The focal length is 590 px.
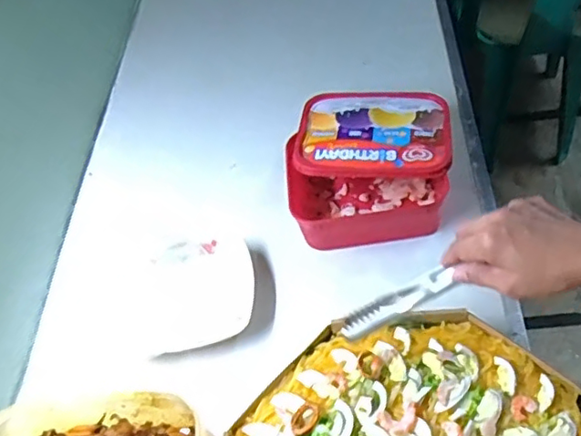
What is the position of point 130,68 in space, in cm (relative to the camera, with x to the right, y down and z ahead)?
(-26.9, -25.5, 106.9)

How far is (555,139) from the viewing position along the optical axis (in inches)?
65.64

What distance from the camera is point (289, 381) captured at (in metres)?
0.603

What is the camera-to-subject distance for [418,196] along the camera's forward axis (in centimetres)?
76.0

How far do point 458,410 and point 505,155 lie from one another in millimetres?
1228

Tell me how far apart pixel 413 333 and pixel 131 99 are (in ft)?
2.124

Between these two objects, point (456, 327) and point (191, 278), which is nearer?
point (456, 327)

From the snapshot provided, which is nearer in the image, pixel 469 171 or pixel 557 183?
pixel 469 171

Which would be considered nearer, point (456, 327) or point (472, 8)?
point (456, 327)

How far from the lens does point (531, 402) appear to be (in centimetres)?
53.4

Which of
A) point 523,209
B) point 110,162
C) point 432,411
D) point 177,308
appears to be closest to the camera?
point 523,209

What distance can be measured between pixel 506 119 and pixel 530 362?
122.6cm

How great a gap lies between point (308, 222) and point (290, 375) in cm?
18.3

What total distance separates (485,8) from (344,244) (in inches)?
41.51

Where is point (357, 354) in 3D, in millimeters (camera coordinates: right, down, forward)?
(71, 144, 611)

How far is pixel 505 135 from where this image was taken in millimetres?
1642

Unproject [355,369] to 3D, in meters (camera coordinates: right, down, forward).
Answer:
(0.066, 0.155, 0.591)

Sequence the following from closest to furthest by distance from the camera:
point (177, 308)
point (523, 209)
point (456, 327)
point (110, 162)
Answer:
point (523, 209) → point (456, 327) → point (177, 308) → point (110, 162)

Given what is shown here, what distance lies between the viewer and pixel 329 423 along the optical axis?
56.2 cm

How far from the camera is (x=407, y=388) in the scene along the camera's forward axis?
56.2 cm

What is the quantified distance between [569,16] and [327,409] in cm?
128.4

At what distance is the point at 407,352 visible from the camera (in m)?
0.604

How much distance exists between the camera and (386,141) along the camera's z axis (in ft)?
2.427
